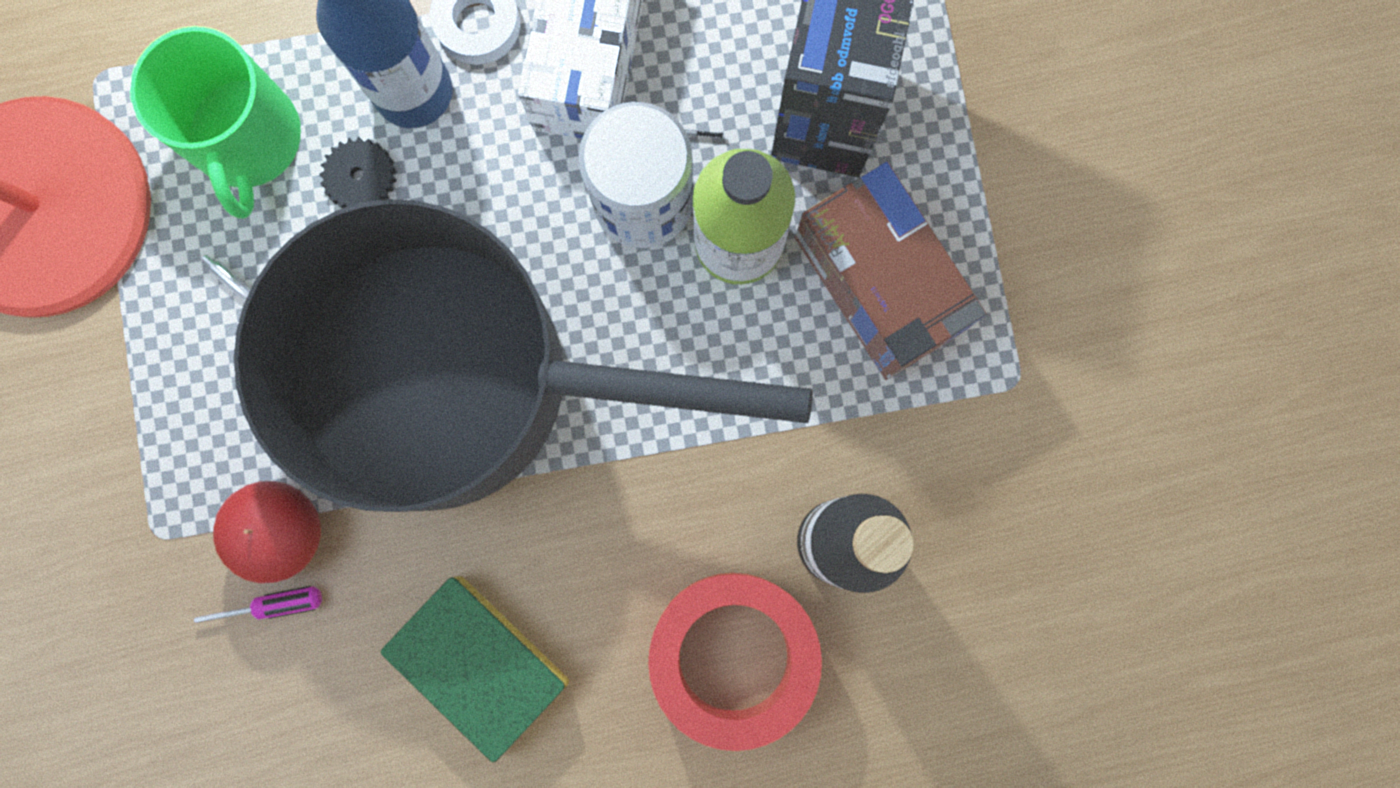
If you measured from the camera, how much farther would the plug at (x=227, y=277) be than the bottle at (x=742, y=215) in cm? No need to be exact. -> 13 centimeters.
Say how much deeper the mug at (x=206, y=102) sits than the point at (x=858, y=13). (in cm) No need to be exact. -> 16 centimeters.
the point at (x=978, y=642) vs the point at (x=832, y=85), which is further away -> The point at (x=978, y=642).
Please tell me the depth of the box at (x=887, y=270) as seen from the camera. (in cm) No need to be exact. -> 85 centimeters.
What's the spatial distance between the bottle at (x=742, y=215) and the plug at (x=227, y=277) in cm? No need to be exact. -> 39 centimeters.
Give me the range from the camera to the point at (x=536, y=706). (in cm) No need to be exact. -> 86 centimeters.
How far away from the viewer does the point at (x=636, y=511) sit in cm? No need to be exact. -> 91 centimeters.
